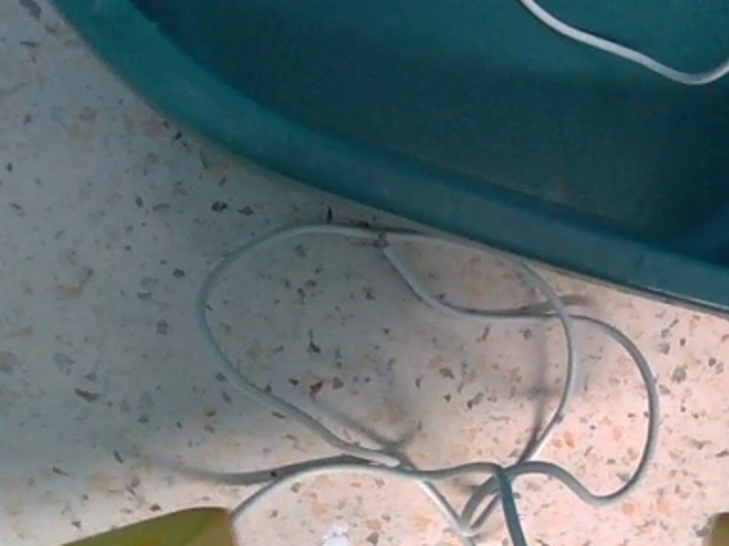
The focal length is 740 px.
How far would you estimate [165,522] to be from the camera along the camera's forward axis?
0.290 feet

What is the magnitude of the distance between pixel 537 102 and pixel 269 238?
0.200ft

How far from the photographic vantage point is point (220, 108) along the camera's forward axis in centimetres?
7.6

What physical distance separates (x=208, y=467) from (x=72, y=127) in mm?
65

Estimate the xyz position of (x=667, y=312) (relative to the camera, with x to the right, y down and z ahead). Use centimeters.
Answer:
(6.7, 0.9, 15.6)

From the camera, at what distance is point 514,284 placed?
150 millimetres

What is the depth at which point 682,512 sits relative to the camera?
0.15 m

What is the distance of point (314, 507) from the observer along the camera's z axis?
13.9cm

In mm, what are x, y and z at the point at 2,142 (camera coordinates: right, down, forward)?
(-61, -22, 134)

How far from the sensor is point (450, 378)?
14.6 centimetres

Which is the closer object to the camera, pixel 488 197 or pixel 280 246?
pixel 488 197

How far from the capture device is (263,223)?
0.14m

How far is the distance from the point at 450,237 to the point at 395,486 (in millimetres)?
75

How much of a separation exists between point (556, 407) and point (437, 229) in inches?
3.24

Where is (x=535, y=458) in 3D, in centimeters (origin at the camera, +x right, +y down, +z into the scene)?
(3.5, 3.8, 14.8)

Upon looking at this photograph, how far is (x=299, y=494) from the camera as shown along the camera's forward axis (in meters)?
0.14

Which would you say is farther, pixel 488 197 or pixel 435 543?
pixel 435 543

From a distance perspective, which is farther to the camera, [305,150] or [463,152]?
[463,152]

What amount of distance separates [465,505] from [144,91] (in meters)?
0.10

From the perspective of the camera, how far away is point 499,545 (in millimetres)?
145

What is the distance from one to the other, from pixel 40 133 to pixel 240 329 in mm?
48
